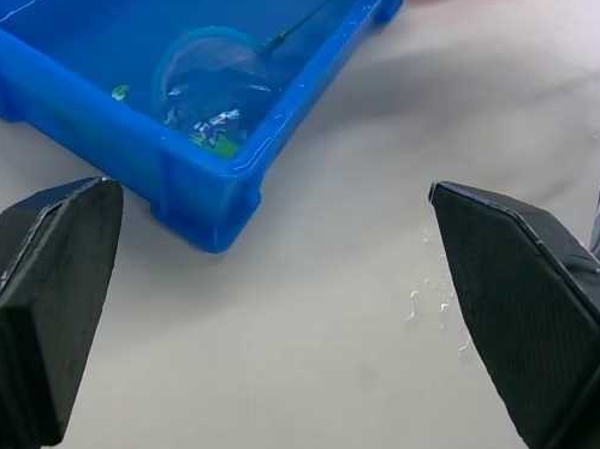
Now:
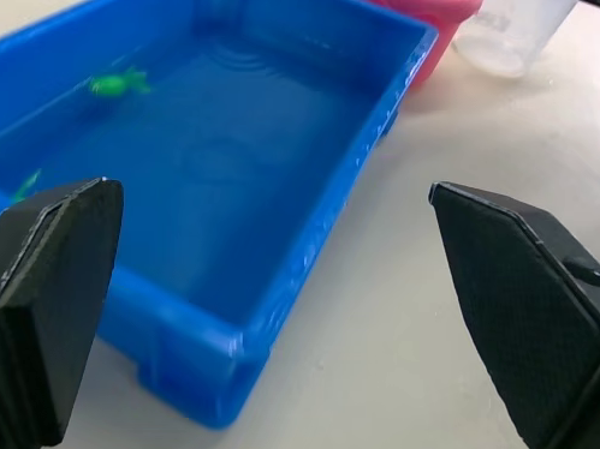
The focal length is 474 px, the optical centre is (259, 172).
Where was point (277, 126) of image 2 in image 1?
[283, 9]
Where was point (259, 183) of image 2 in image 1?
[261, 61]
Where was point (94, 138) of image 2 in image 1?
[111, 14]
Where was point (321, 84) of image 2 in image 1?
out of view
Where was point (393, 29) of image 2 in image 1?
out of view
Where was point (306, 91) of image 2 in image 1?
out of view
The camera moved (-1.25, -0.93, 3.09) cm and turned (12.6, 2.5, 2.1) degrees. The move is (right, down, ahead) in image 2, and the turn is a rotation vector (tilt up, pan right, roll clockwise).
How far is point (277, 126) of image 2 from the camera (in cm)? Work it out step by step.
In image 1: (283, 9)
Lens distortion: small
With the camera's turn undone = (283, 9) rotated by (-12.6, -2.5, -2.1) degrees = (258, 119)
Parallax in x = 258 − 277 = -19 px
Pixels from centre = 258 − 259 = -1 px
Depth = (focal length × move right − pixels from centre × move ahead) / parallax = (474 × (-1.25) − (-1) × 3.09) / (-19) = (-592.5 − (-3.09)) / (-19) = -589.41 / (-19) = 31.0 cm
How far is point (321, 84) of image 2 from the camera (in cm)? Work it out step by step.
In image 1: out of view, so can't triangulate
Depth by eye ≈ 35.8 cm
